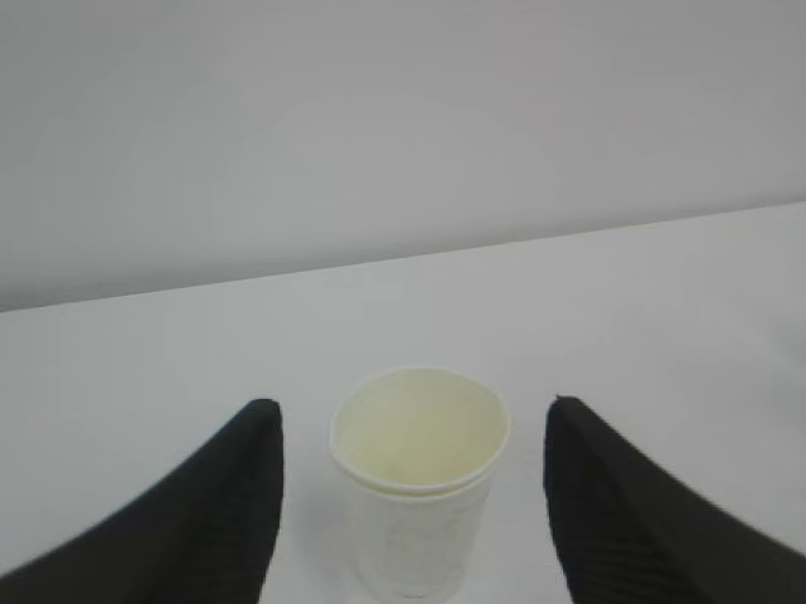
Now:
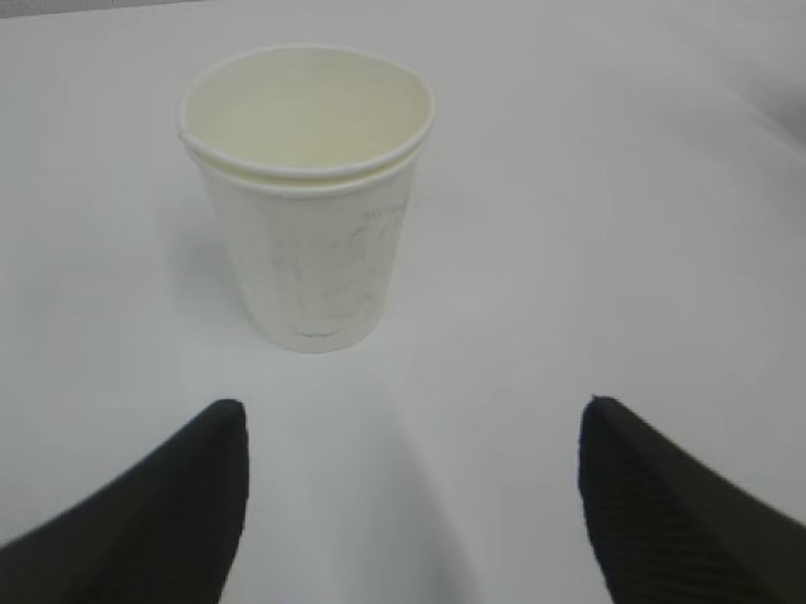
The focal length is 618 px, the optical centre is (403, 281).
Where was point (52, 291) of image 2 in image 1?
hidden
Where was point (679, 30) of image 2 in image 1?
[722, 288]
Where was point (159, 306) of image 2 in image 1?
[288, 560]
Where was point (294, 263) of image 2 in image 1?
[402, 545]
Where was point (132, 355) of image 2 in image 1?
out of view
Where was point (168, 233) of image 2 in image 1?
[294, 489]
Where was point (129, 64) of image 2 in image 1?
[265, 331]
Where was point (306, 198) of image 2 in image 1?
[416, 505]
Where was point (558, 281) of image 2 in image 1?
hidden
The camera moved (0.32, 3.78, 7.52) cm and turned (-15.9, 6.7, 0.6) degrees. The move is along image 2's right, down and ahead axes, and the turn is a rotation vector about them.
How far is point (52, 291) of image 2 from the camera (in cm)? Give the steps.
Match in image 1: hidden, so can't triangulate
Depth by eye ~ 23.5 cm
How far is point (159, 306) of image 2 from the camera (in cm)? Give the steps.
Match in image 1: (288, 560)
Lens distortion: small
Corrected for the turn = (288, 560) rotated by (15.9, -6.7, -0.6) degrees = (225, 378)
Parallax in y = 378 - 306 = 72 px
Pixels from centre = 378 - 281 = 97 px
Depth = (focal length * move down - pixels from centre * move ahead) / parallax = (618 * 3.78 - 97 * 7.52) / 72 = (2336.04 - 729.44) / 72 = 1606.6 / 72 = 22.3 cm
